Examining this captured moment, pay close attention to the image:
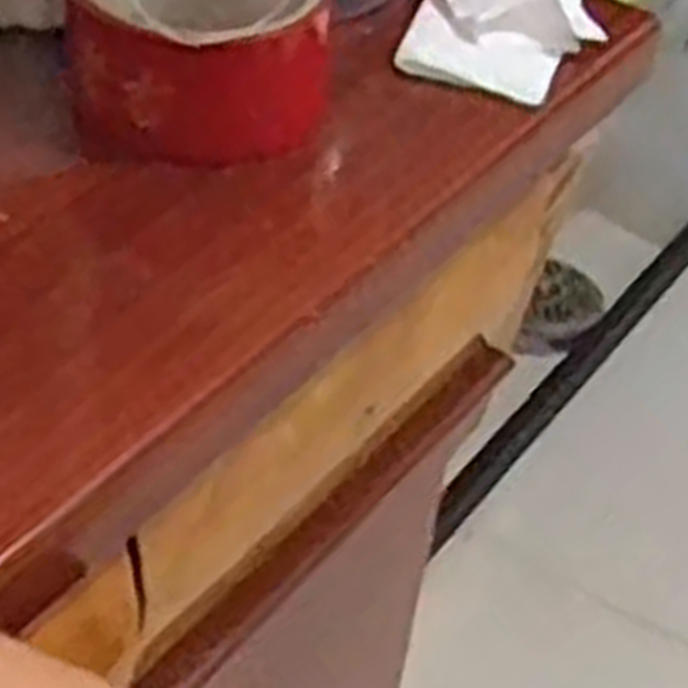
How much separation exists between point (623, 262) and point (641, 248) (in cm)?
3.6

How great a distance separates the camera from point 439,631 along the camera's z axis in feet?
4.274

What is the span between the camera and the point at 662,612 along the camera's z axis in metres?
1.365

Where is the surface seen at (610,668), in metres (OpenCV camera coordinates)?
(0.241, 0.294, 1.376)

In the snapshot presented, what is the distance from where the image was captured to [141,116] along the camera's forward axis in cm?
49.3

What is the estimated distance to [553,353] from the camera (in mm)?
1644

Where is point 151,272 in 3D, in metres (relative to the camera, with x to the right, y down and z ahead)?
(-0.060, -0.022, 0.469)

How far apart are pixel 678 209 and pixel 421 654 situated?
779 millimetres

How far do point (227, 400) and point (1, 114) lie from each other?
0.478 feet

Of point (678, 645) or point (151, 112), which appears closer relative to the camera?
point (151, 112)

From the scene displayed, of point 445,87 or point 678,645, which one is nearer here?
point 445,87

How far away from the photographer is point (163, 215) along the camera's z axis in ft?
1.584

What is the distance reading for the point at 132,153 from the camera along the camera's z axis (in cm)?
50.2

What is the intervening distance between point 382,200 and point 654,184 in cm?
141.0

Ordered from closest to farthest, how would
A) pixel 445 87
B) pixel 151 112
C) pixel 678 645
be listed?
1. pixel 151 112
2. pixel 445 87
3. pixel 678 645

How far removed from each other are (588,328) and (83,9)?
50.48 inches

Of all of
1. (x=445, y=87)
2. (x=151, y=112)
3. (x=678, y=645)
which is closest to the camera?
(x=151, y=112)

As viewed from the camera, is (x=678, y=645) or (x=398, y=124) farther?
(x=678, y=645)

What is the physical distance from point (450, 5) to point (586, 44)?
0.054 metres

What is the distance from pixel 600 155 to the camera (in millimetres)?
1824

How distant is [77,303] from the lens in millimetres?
453

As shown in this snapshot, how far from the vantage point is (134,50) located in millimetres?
481

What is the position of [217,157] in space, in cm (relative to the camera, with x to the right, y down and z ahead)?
(-4.2, -6.2, 49.7)
